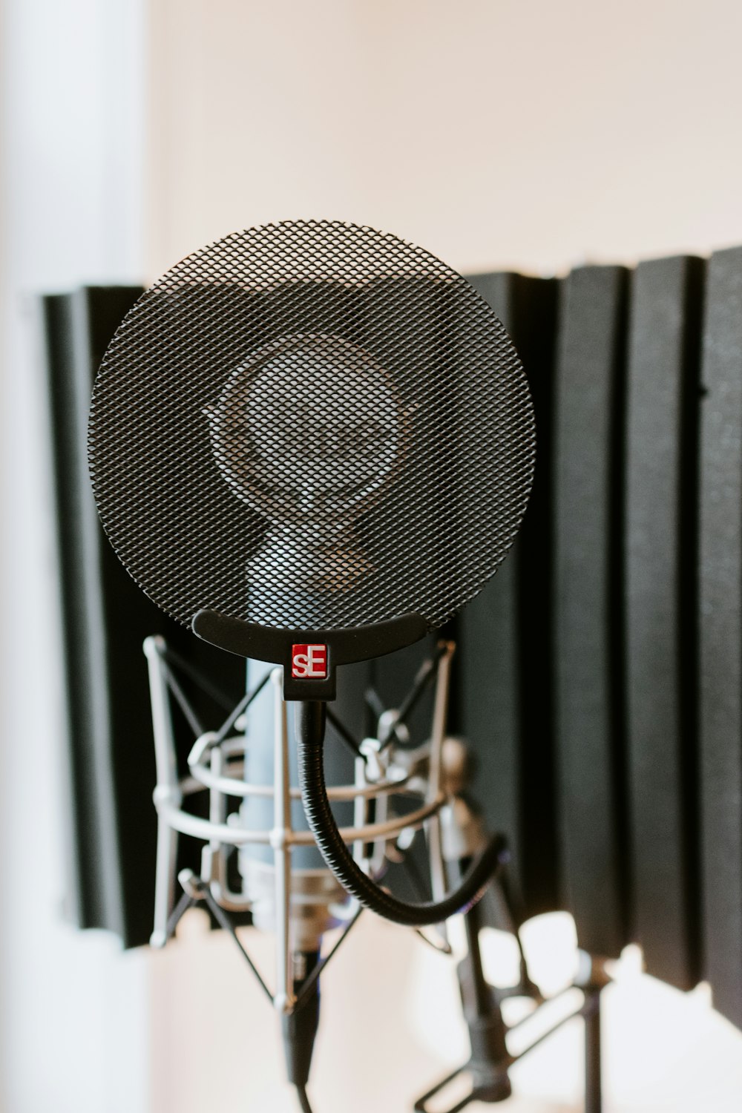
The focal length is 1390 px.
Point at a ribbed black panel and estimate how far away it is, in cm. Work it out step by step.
Position in the image: (665, 609)
Edge pixels: (660, 264), (671, 982)
Size in the image = √((671 - 660)² + (982 - 264)²) = 718 px
Actual size ≈ 33.0 cm
Depth = focal length × actual size / size in the image = 1390 × 33.0 / 718 = 63.9 cm
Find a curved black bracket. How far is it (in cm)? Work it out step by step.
Position in the image: (309, 648)
Edge pixels: (194, 632), (423, 637)
Size in the image = √((423 - 194)² + (637 - 632)²) = 229 px
Actual size ≈ 7.4 cm
Depth = focal length × actual size / size in the image = 1390 × 7.4 / 229 = 44.9 cm
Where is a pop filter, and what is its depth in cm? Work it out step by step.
Position in the image: (312, 465)
Edge pixels: (278, 226), (389, 916)
Size in the image = √((389 - 278)² + (916 - 226)²) = 699 px
Actual size ≈ 23.1 cm
Depth = focal length × actual size / size in the image = 1390 × 23.1 / 699 = 45.9 cm
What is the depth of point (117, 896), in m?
0.67
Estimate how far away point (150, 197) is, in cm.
78.9
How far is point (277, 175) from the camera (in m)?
0.85
